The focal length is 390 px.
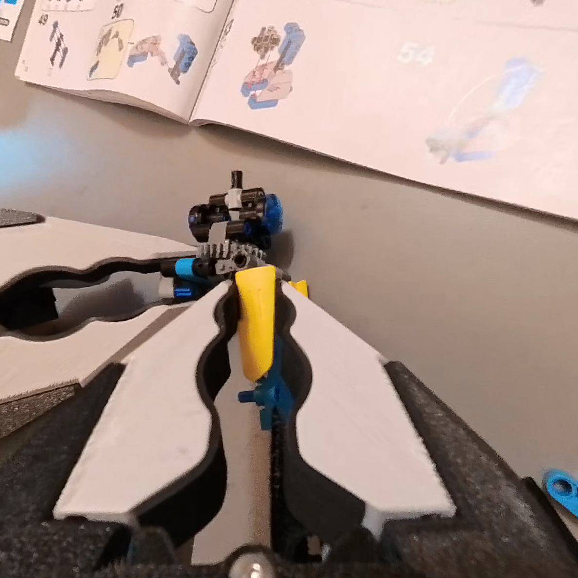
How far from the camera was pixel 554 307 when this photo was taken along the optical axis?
0.133 meters

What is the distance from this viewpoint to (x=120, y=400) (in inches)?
3.11

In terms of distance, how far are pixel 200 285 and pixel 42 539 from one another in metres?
0.119

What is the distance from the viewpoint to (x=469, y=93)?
6.02 inches

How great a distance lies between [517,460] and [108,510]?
5.00 inches

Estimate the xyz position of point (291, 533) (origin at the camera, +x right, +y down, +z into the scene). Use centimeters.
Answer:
(0.0, 9.1, 13.7)

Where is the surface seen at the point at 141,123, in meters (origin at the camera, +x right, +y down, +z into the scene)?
(-0.086, -0.092, 0.228)

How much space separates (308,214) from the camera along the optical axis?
0.575ft

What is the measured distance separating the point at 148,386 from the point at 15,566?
3.9 centimetres

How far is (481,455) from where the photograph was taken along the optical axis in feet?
0.239

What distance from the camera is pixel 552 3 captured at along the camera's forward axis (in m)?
0.147

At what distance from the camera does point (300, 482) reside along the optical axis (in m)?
0.068

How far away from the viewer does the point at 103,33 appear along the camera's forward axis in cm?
22.9

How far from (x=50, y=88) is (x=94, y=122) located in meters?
0.058

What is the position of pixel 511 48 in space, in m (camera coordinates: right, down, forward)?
(0.074, -0.080, 0.150)

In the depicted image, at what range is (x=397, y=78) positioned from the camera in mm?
162

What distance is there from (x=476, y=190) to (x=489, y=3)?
0.066m
